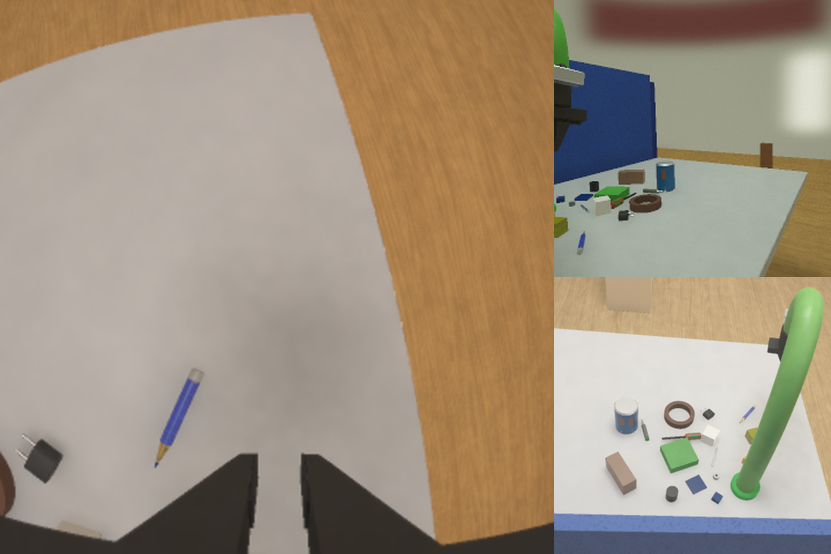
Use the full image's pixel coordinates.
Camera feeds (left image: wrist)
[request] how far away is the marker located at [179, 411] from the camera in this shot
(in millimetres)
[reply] I'd estimate 330 mm.
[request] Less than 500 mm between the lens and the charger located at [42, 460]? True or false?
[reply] True.
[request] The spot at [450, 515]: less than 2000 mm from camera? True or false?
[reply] True.
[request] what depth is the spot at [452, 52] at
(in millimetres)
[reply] It's roughly 1128 mm from the lens.
